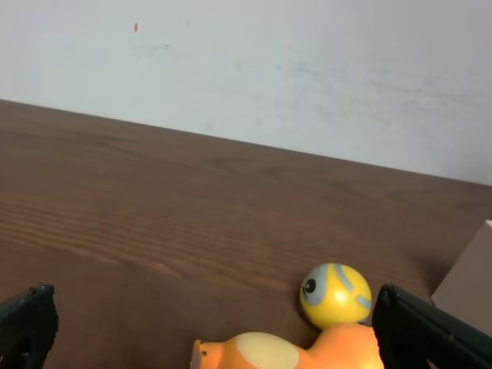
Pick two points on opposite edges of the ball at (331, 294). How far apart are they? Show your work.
Real size ~ 5.6 cm
Endpoints: (301, 300), (369, 288)
Size in the image = sqrt((369 - 301)**2 + (300 - 288)**2) = 69 px
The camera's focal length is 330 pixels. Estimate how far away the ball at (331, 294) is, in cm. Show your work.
Depth = focal length * real size / size in the image = 330 * 5.6 / 69 = 26.8 cm
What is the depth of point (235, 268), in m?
0.344
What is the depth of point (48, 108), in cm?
64.1
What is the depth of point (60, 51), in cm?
58.4
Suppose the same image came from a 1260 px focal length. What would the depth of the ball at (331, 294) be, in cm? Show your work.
Depth = focal length * real size / size in the image = 1260 * 5.6 / 69 = 102.3 cm
